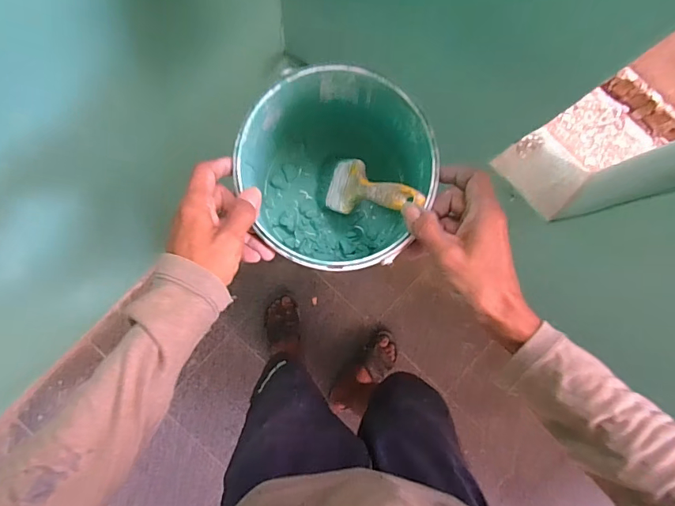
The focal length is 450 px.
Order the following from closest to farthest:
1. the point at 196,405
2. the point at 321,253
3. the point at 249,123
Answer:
the point at 249,123 < the point at 321,253 < the point at 196,405

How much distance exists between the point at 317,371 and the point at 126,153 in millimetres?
824

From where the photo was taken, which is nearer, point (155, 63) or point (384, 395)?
point (155, 63)

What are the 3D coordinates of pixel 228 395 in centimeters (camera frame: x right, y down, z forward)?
(-32.6, 42.8, 133.6)

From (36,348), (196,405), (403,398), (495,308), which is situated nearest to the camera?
(495,308)

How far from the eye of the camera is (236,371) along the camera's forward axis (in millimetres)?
1339

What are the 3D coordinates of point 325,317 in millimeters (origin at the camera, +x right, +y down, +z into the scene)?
(-37, 197, 1364)

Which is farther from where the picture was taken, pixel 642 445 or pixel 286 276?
pixel 286 276

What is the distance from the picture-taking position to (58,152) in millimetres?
748

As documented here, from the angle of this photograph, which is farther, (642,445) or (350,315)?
(350,315)

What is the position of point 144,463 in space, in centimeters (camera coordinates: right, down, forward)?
(-57.0, 62.2, 131.6)

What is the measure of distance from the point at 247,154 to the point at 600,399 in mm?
355

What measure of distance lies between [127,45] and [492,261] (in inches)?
22.65

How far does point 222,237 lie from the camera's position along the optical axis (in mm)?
346

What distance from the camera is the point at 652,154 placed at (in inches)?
21.99

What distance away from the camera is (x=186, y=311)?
0.321 meters

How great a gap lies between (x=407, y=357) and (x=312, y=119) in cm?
96.7

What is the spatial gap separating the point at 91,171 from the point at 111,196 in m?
0.072

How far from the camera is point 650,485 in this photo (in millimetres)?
296

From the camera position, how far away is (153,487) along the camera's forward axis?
52.21 inches

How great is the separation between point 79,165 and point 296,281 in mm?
704

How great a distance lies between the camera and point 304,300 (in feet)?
4.473

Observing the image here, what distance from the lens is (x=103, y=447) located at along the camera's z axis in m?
0.295
